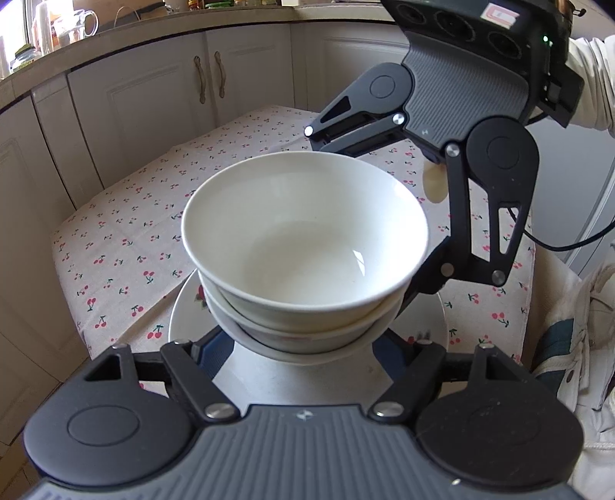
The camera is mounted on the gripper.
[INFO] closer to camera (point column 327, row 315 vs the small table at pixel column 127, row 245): point column 327, row 315
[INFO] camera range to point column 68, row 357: 0.569 meters
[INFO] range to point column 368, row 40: 0.673 meters
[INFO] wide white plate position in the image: column 185, row 319
